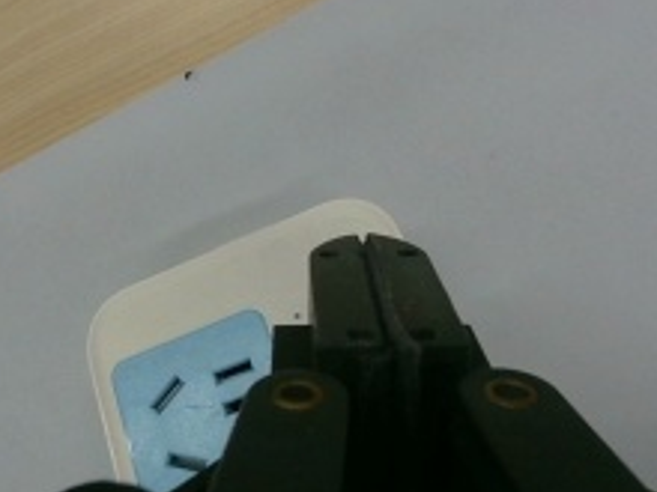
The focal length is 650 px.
Give me the range from the camera to the point at (640,308). Answer in mm. A rough figure will do.
Approximately 145 mm
Give me the range from the camera to the white power strip at (171,335). Answer in mm. A rough figure will do.
Approximately 134 mm
Give me the range from the camera to the point at (162,445). Answer in mm. A rough figure will do.
Approximately 127 mm
Give me the range from the camera to the point at (335,266). Answer in mm. A rough figure will do.
Approximately 105 mm
Give me the range from the camera to the point at (291,144). Answer in mm. A rough figure will do.
Approximately 173 mm
Give me the range from the camera to the point at (622,70). Answer in mm. A rough figure will do.
Approximately 162 mm
Estimate how far from the lens the point at (100,16) is. Answer in mm. A rough figure will do.
Approximately 227 mm
